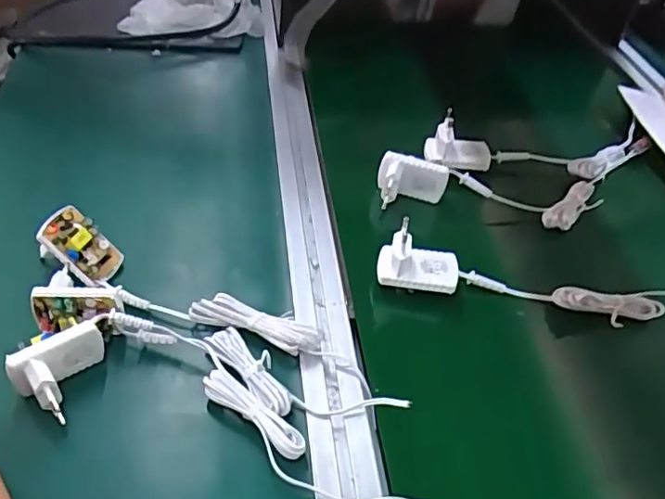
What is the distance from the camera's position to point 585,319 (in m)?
0.480

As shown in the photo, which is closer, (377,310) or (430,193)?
(377,310)

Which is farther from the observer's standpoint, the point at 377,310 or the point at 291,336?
the point at 377,310

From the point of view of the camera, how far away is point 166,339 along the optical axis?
39.1cm

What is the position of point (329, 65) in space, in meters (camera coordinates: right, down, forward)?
(-0.007, -0.242, 0.807)

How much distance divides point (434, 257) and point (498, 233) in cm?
13.8

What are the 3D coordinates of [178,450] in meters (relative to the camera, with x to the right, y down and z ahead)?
(-0.096, 0.125, 0.350)

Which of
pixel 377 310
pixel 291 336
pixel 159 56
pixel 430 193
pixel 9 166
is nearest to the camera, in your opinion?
pixel 291 336

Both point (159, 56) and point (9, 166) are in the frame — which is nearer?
point (159, 56)

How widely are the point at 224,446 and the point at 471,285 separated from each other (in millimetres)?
242

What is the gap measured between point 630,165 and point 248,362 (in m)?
0.485

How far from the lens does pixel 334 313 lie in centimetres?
44.5

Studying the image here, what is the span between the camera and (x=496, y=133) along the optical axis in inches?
37.01

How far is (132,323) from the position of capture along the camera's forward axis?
0.390 metres

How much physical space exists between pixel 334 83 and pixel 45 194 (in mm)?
544

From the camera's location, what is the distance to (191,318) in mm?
421

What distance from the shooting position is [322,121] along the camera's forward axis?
890 mm

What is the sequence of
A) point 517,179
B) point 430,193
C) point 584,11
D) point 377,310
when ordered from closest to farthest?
point 377,310
point 430,193
point 517,179
point 584,11

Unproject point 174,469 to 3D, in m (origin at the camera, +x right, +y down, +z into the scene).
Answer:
(-0.096, 0.135, 0.343)

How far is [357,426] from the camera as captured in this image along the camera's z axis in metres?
0.379

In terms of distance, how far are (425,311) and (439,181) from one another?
0.133 meters

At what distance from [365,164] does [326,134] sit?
8.0 cm

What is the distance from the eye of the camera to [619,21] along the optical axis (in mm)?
842
